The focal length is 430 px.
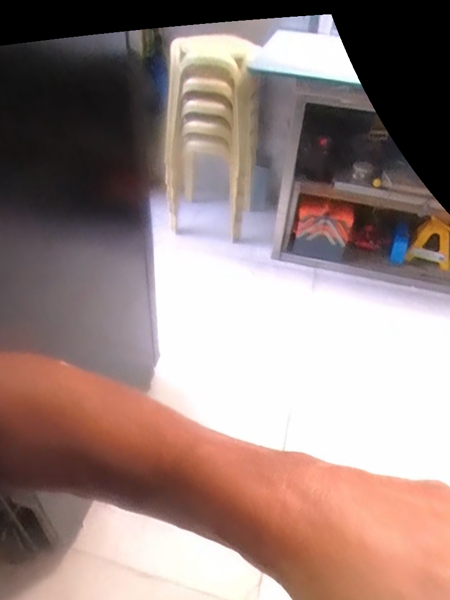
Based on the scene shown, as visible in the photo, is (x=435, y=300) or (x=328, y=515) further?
(x=435, y=300)

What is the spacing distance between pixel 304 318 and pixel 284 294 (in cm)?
11.1

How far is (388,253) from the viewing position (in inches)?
62.13

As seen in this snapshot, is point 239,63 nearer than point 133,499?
No

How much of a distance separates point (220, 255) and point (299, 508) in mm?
1490

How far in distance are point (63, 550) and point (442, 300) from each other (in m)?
1.39

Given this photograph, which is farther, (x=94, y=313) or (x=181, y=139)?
(x=181, y=139)

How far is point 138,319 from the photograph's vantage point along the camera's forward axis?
107.8 cm

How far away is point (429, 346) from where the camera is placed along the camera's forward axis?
1.51 metres

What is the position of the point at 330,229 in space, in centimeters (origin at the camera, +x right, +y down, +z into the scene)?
(37.4, -24.8, 151.0)

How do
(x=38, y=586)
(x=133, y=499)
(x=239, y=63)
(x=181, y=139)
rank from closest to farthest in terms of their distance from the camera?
(x=133, y=499)
(x=38, y=586)
(x=239, y=63)
(x=181, y=139)

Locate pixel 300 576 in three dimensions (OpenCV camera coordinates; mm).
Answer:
(26, 94, 146)

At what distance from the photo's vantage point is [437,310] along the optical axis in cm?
152.7

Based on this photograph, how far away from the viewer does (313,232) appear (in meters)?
1.53

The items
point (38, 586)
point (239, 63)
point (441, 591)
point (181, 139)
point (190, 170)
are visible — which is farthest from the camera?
point (190, 170)

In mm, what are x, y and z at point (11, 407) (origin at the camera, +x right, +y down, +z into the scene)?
(-114, 57, 228)

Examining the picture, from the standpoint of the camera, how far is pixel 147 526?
983mm

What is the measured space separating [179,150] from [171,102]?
0.579 feet

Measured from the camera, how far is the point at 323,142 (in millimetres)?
1335

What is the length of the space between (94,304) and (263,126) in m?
0.94

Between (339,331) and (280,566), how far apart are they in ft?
4.78

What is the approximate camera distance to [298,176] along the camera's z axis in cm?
142.9

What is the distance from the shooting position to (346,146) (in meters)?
1.35
